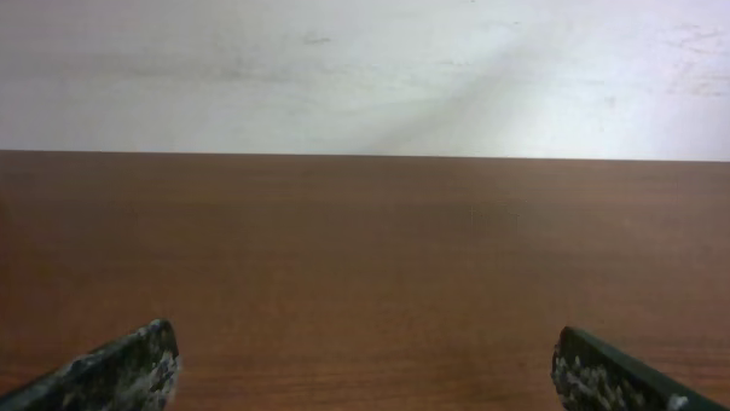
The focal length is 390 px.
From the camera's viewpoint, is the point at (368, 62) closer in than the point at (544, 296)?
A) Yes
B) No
B) No

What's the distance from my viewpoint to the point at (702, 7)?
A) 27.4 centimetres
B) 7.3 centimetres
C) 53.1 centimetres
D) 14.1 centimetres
C) 53.1 centimetres

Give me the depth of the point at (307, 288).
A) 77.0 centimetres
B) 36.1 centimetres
B) 36.1 centimetres

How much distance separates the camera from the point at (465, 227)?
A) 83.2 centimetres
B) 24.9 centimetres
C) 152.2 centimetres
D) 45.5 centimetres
D) 45.5 centimetres

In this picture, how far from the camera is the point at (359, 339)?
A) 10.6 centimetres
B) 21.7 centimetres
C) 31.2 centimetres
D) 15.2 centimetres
C) 31.2 centimetres

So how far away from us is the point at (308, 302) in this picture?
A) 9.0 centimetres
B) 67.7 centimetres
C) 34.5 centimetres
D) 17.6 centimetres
C) 34.5 centimetres

